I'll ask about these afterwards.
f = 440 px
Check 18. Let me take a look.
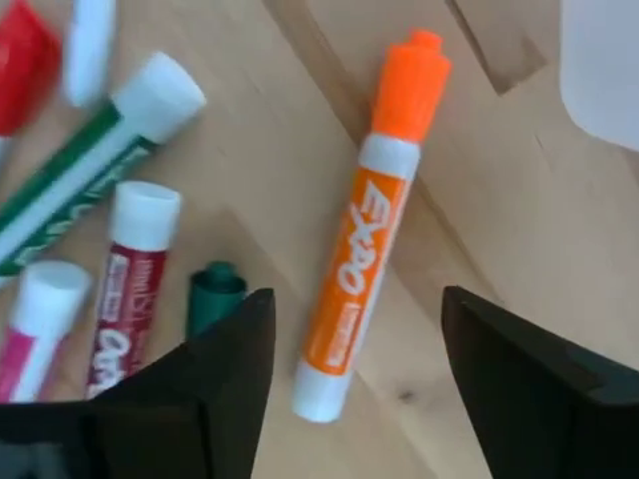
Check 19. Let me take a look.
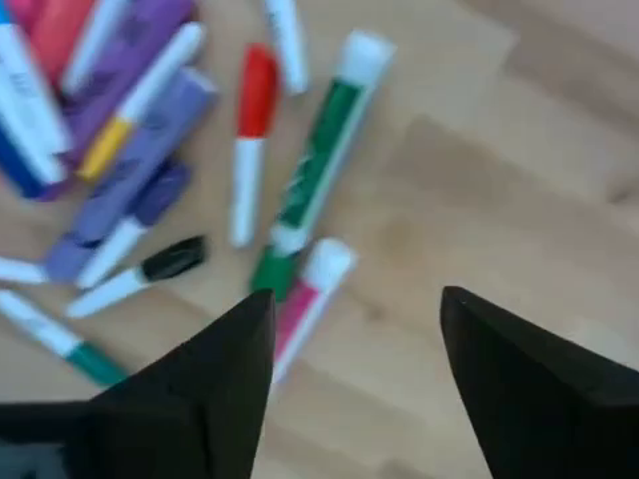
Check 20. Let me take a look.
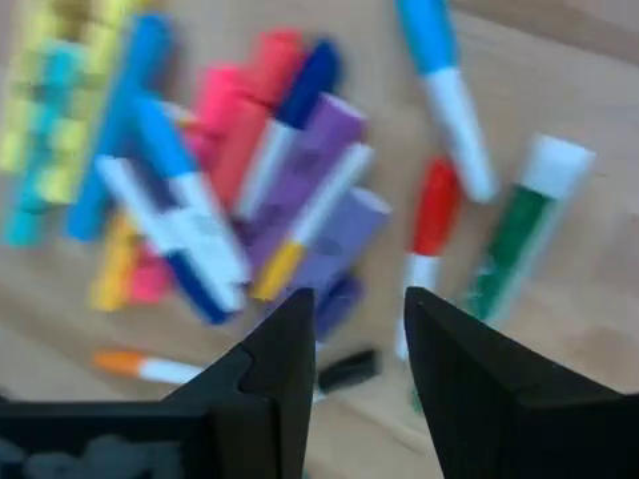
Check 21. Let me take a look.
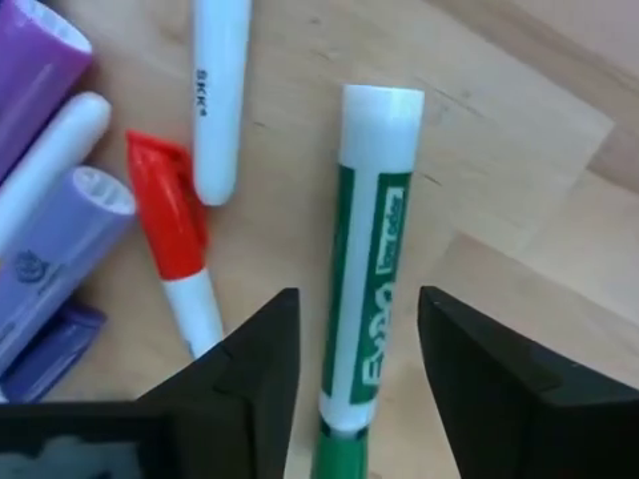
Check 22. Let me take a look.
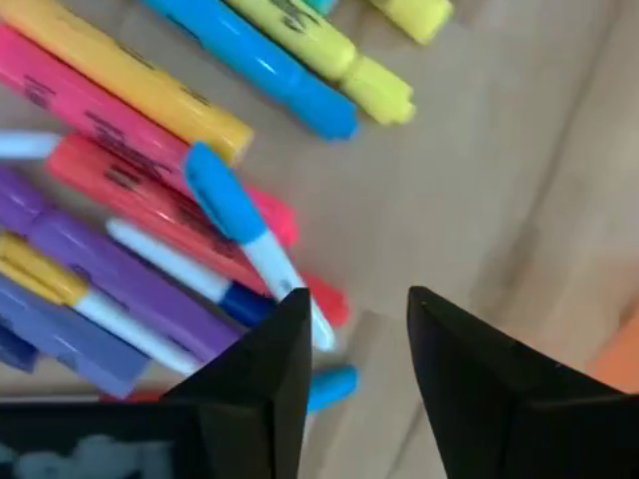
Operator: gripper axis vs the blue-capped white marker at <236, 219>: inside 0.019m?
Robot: no
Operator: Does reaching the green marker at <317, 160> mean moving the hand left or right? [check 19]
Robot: left
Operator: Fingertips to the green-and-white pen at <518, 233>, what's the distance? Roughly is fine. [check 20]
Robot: around 0.08m
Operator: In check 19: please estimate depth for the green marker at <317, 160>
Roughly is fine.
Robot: around 0.18m
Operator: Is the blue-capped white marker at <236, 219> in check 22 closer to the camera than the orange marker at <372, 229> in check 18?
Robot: no
